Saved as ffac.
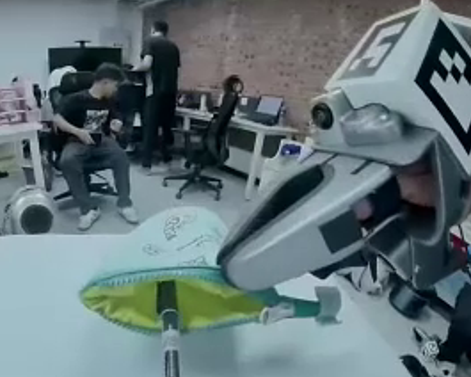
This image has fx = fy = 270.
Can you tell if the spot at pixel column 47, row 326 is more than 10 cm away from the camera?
Yes.
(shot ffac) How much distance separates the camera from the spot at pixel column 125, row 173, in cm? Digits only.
192
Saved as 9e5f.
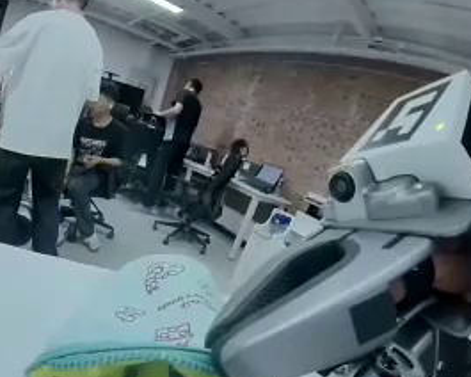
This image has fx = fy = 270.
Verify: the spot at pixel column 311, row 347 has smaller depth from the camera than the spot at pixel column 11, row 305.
Yes.
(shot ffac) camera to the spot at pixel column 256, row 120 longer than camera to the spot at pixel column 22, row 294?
Yes.
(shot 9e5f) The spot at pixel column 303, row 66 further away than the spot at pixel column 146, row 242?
Yes.
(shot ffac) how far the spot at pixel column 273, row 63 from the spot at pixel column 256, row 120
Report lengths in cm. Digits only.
73
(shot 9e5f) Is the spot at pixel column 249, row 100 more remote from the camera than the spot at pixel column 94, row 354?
Yes.
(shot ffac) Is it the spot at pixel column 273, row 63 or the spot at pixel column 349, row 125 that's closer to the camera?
spot at pixel column 349, row 125
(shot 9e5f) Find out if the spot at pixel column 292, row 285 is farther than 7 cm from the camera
Yes.
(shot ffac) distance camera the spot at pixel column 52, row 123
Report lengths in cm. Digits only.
188
